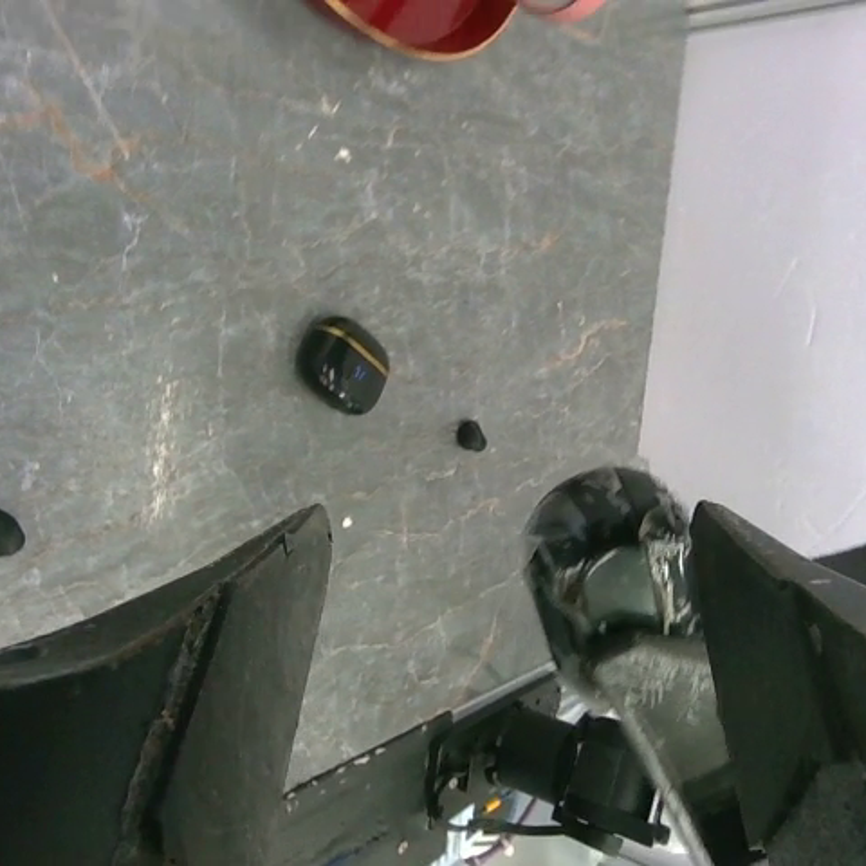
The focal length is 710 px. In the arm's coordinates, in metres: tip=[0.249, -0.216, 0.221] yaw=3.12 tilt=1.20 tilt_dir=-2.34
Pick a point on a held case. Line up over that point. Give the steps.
Held case: at (608, 543)
Where the gripper would land: (15, 454)
Offset right in the image ≈ 0.009 m
Offset up in the image ≈ -0.004 m
Image right, in the arm's axes = (cos(yaw), sin(yaw)) = (cos(3.12), sin(3.12)) = (-1.000, 0.022)
Image up, in the arm's axes = (-sin(yaw), cos(yaw)) = (-0.022, -1.000)
Move = offset right × image right + offset up × image up = 0.009 × (-1.000, 0.022) + (-0.004) × (-0.022, -1.000) = (-0.009, 0.004) m
Target = tip + move = (0.249, -0.216) + (-0.009, 0.004) = (0.240, -0.212) m
Length of the move = √((-0.009)² + 0.004²) = 0.010 m
Lined up already (within 0.02 m)? 0.010 < 0.02, so yes
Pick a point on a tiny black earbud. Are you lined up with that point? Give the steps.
Tiny black earbud: at (469, 435)
Where the gripper would land: (15, 454)
Offset right in the image ≈ 0.283 m
Offset up in the image ≈ -0.024 m (as if seen from straight overhead; perspective puts the point's pixel above the landing spot)
Image right, in the arm's axes = (cos(yaw), sin(yaw)) = (cos(3.12), sin(3.12)) = (-1.000, 0.022)
Image up, in the arm's axes = (-sin(yaw), cos(yaw)) = (-0.022, -1.000)
Move = offset right × image right + offset up × image up = 0.283 × (-1.000, 0.022) + (-0.024) × (-0.022, -1.000) = (-0.282, 0.030) m
Target = tip + move = (0.249, -0.216) + (-0.282, 0.030) = (-0.033, -0.186) m
Length of the move = √((-0.282)² + 0.030²) = 0.284 m
Lined up (within 0.02 m)? 0.284 ≥ 0.02, so no
